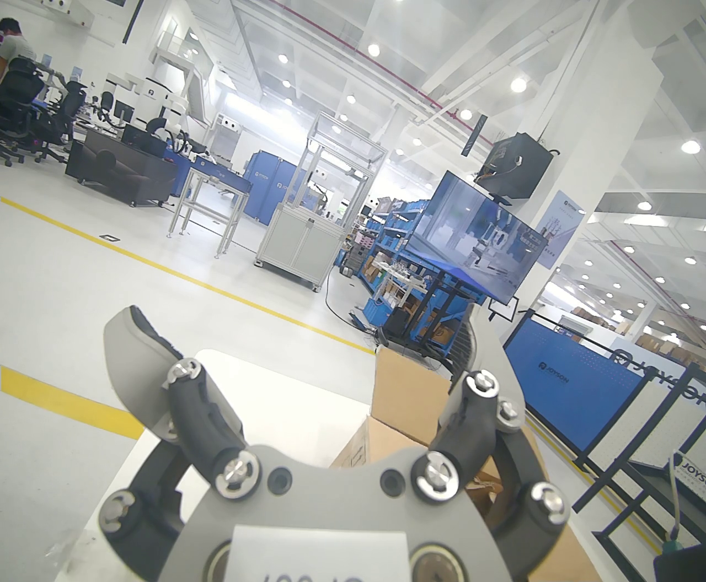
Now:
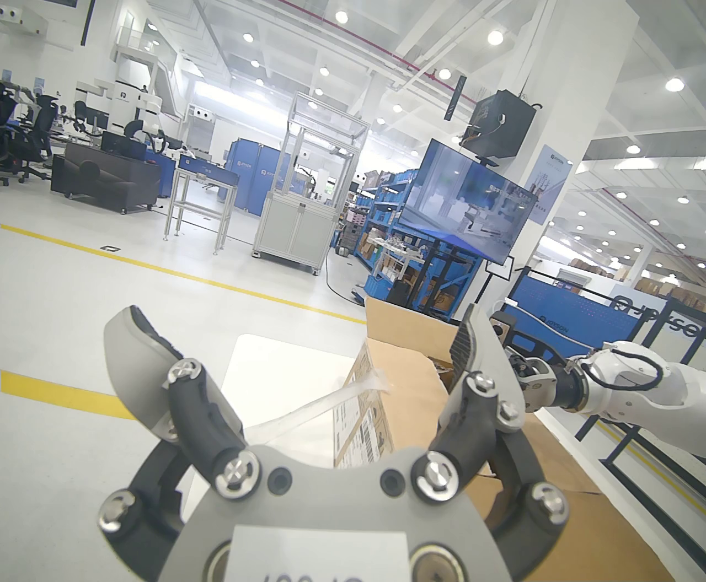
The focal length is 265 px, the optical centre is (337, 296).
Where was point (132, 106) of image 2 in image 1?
[158, 104]
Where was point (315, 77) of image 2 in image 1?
[341, 103]
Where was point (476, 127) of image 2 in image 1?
[492, 165]
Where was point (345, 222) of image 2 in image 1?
[353, 243]
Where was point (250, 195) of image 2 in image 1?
[263, 205]
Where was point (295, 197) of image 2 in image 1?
[305, 211]
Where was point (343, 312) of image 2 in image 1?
[338, 334]
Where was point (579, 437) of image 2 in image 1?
[576, 508]
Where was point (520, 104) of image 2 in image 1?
[538, 149]
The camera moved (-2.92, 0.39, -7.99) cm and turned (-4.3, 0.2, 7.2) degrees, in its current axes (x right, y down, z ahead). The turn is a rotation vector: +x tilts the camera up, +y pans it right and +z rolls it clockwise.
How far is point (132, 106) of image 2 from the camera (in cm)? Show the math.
Same point in image 1: (158, 104)
Lens distortion: too large to triangulate
Estimated depth ≈ 324.5 cm
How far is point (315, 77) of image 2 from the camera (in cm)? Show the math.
Same point in image 1: (341, 103)
Lens distortion: too large to triangulate
Estimated depth ≈ 686.8 cm
